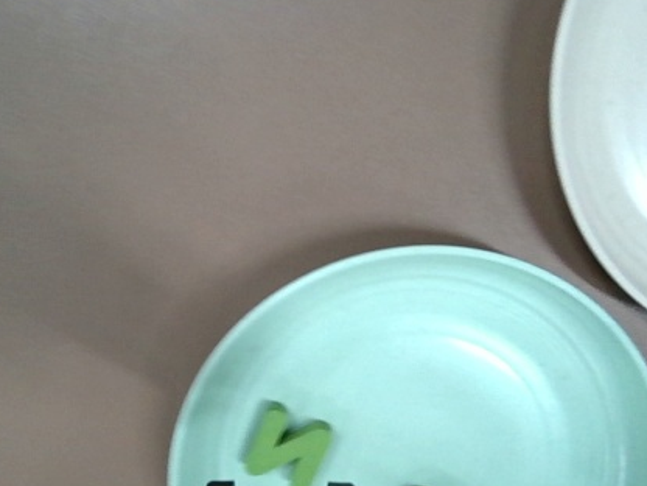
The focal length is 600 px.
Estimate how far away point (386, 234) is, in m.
0.240
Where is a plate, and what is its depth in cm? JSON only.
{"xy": [462, 374], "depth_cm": 24.8}
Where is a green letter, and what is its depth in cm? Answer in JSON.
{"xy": [276, 447], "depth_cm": 24.6}
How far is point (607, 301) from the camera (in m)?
0.246
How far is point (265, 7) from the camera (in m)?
0.222
